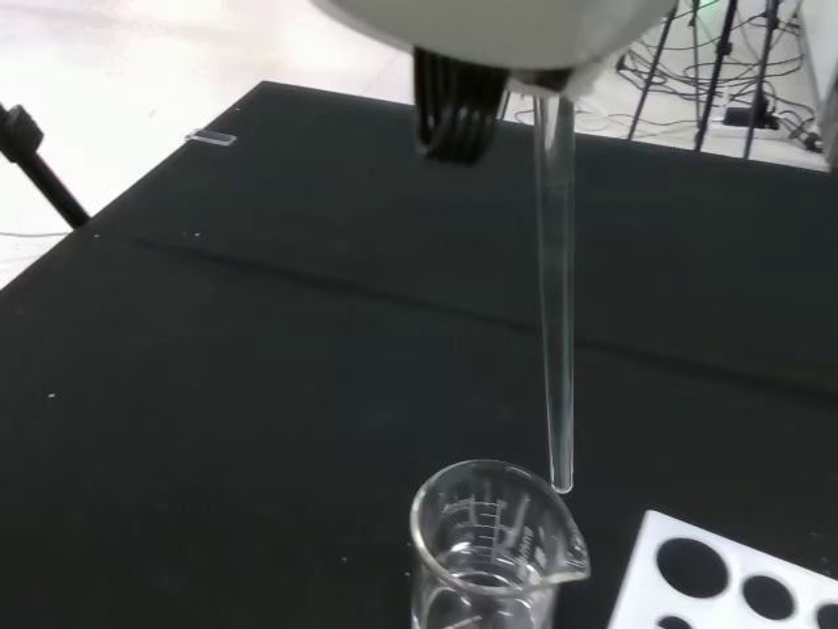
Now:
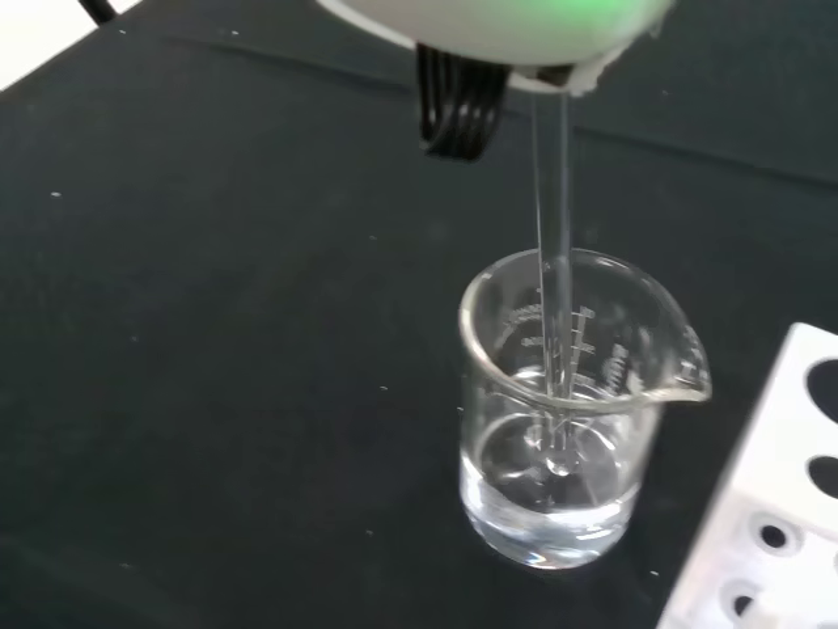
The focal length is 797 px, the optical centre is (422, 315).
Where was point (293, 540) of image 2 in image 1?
out of view
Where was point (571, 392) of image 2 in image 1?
[493, 562]
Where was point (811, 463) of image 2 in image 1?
[660, 622]
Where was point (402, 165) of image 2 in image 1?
[348, 355]
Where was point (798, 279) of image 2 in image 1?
[663, 448]
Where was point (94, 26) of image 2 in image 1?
[71, 230]
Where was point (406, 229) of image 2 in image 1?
[355, 414]
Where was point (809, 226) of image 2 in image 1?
[671, 400]
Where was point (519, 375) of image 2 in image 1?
[453, 549]
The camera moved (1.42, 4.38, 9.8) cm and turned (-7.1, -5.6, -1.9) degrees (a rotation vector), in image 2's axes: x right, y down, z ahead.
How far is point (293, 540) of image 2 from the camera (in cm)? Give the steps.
In image 1: out of view, so can't triangulate
Depth ≈ 29.9 cm
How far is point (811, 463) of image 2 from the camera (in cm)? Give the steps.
In image 1: (660, 622)
Lens distortion: small
Without the rotation = (660, 622) rotated by (7.1, 5.6, 1.9) degrees = (727, 530)
Parallax in x = 727 - 811 = -84 px
Pixels from centre = 727 - 422 = 305 px
Depth = (focal length · move right - pixels from centre · move ahead) / parallax = (797 · 1.42 - 305 · 9.8) / (-84) = (1131.74 - 2989) / (-84) = -1857.26 / (-84) = 22.1 cm
